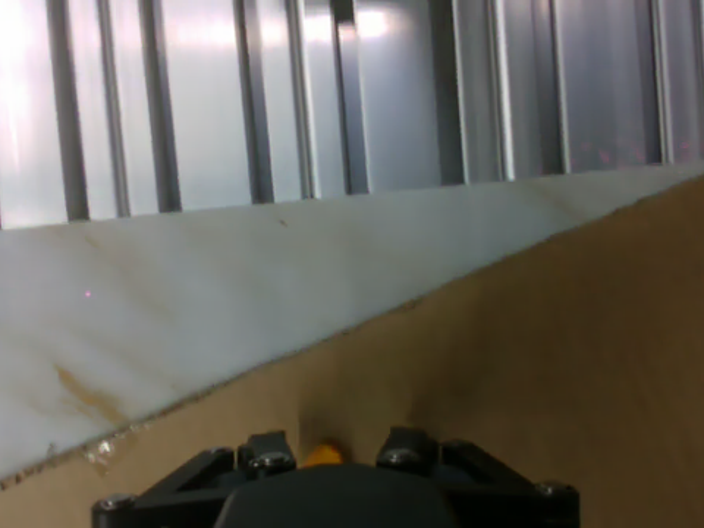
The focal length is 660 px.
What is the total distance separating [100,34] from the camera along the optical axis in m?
0.277

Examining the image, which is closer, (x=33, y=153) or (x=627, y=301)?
(x=627, y=301)

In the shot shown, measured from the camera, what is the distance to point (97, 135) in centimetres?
27.9

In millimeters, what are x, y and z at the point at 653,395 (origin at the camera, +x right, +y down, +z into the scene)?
(117, 51, 261)

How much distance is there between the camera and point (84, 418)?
28.4 centimetres

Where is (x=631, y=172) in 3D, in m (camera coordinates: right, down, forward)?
(0.110, -0.036, 0.263)

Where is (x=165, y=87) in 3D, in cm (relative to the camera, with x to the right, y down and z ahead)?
(-7.8, -7.4, 27.7)

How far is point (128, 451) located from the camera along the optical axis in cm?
28.0

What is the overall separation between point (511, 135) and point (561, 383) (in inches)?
3.97

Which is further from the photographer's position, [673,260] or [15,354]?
[15,354]

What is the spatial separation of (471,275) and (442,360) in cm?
3.6

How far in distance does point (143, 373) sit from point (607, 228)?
0.199m

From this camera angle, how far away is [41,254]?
28.2 cm

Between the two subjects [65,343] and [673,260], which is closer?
[673,260]

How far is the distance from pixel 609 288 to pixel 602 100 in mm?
74

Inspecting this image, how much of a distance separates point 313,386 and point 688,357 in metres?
0.148

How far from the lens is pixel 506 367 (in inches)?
10.46

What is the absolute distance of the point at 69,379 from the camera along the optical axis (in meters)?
0.284

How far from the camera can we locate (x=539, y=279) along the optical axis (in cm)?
26.4

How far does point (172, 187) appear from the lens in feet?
0.913

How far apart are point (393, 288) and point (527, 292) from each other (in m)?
0.053
